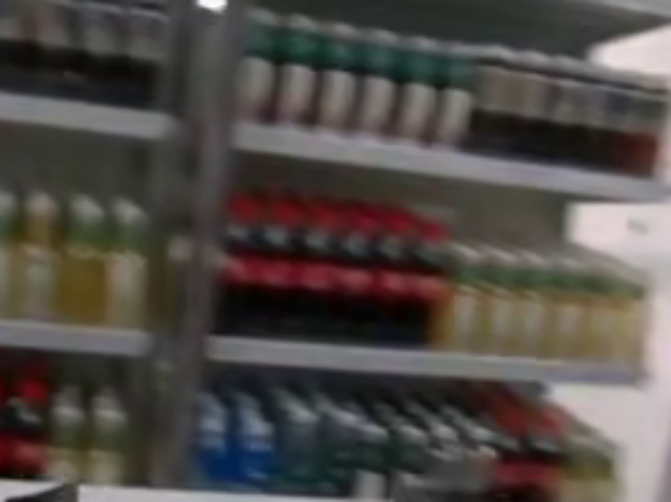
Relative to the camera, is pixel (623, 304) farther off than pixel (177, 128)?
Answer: Yes.
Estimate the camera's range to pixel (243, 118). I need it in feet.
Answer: 4.8 feet.
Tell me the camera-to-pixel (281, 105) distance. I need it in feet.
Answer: 4.8 feet.
